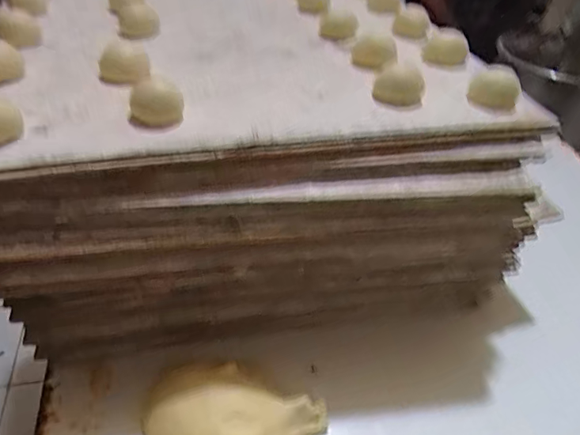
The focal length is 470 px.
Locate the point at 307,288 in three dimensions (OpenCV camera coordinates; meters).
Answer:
(0.020, 0.083, 0.549)

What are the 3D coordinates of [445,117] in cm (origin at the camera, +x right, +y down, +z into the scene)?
(16.1, -10.3, 48.8)

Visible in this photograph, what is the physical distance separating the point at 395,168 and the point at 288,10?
0.38 metres

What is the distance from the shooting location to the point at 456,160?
460 mm

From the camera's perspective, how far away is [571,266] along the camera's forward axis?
2.481 ft

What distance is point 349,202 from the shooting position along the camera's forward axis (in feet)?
1.42

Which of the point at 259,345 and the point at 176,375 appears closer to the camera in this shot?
the point at 176,375

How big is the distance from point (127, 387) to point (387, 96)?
1.454 ft

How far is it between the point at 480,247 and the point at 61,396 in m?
0.49

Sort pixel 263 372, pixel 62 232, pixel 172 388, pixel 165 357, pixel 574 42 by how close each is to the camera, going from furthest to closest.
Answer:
pixel 574 42, pixel 263 372, pixel 165 357, pixel 172 388, pixel 62 232

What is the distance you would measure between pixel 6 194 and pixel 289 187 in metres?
0.23

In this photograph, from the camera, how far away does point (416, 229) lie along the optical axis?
1.515 feet

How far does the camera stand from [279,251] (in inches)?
17.45

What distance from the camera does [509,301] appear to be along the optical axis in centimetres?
65.5

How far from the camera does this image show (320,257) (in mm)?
459

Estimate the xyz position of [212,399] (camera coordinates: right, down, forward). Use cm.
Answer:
(-7.8, 18.3, 46.6)

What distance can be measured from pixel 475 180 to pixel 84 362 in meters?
0.48

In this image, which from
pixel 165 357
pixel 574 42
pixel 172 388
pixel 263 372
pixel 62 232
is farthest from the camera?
pixel 574 42

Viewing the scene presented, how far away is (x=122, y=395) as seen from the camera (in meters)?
0.53

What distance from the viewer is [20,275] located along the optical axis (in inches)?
15.83

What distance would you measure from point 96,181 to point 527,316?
1.918ft

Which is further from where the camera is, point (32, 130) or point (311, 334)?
point (311, 334)
